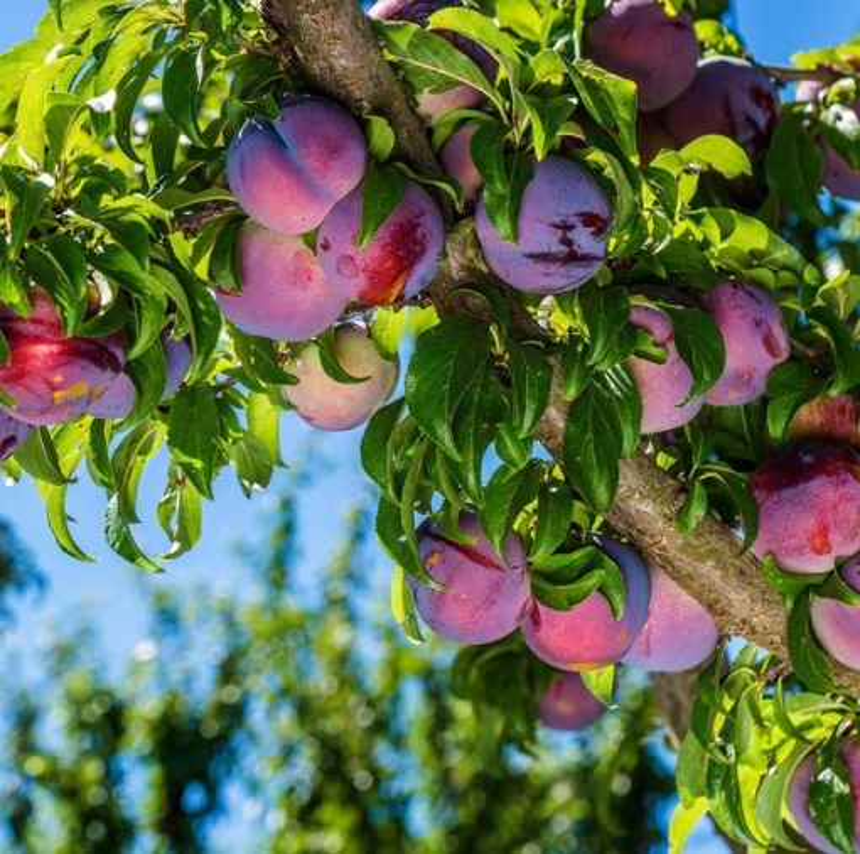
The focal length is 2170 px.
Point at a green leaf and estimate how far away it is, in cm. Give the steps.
Position in the image: (446, 373)
Opposite edges: (430, 436), (464, 314)
Size in the image = sqrt((464 - 430)^2 + (436 - 314)^2) = 127 px
Actual size: about 5.0 cm
Depth = focal length * actual size / size in the image = 2170 * 5.0 / 127 = 85.4 cm
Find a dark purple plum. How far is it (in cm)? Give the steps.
Position in the image: (295, 164)
Opposite edges: (241, 206), (353, 120)
Size in the image = sqrt((353 - 241)^2 + (206 - 120)^2) = 141 px
Actual size: about 5.5 cm
Depth = focal length * actual size / size in the image = 2170 * 5.5 / 141 = 84.6 cm
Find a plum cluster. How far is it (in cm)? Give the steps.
Position in the image: (321, 254)
Opposite edges: (297, 95), (348, 426)
Size in the image = sqrt((348 - 297)^2 + (426 - 95)^2) = 335 px
Actual size: about 13.2 cm
Depth = focal length * actual size / size in the image = 2170 * 13.2 / 335 = 85.5 cm
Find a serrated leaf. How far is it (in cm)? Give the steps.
Position in the image: (194, 434)
Opposite edges: (191, 385), (204, 497)
Size in the image = sqrt((204 - 191)^2 + (497 - 385)^2) = 113 px
Actual size: about 4.8 cm
Depth = focal length * actual size / size in the image = 2170 * 4.8 / 113 = 92.2 cm
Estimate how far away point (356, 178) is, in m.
0.855
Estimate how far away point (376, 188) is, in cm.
84.8
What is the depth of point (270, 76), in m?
0.871
